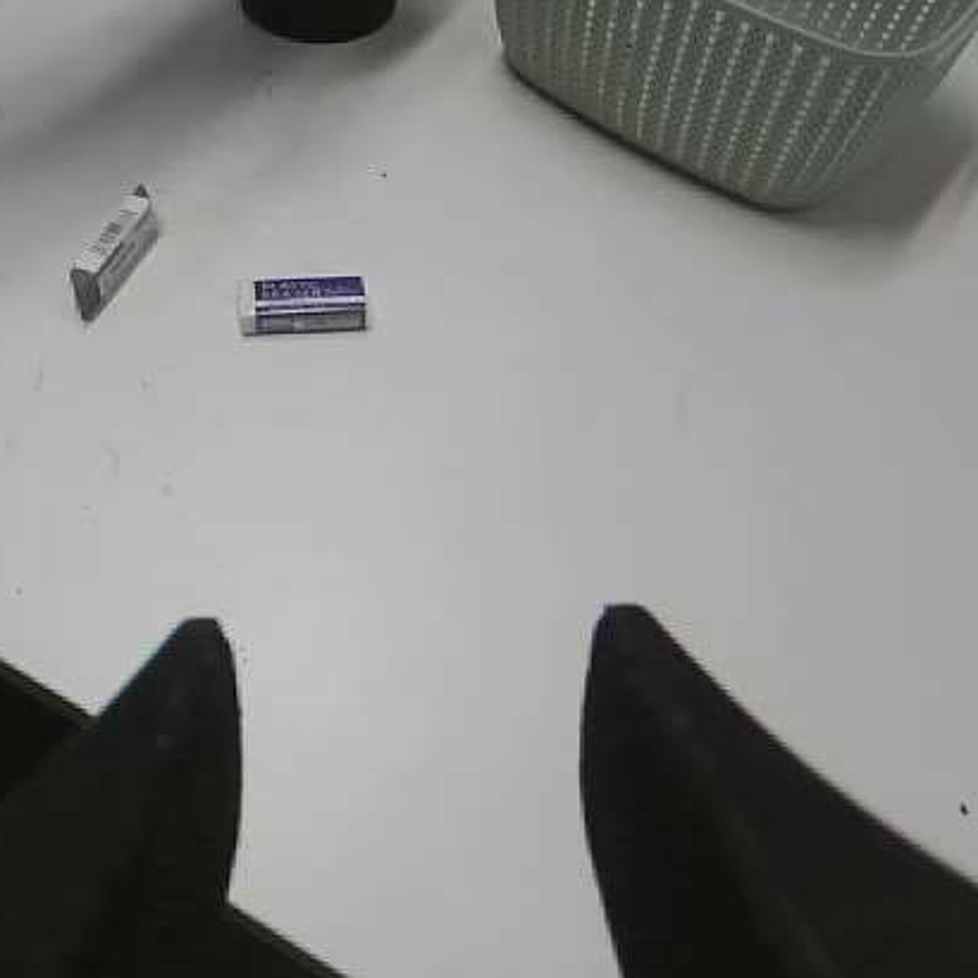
* **horizontal and vertical fingertip correction for the basket seen at (754, 58):** Right by 134 mm; up by 28 mm.
* **Euclidean distance to the eraser seen at (320, 304) from fingertips:** 331 mm.
* **jaw tips to the basket seen at (754, 58) forward along the approach axis:** 366 mm.
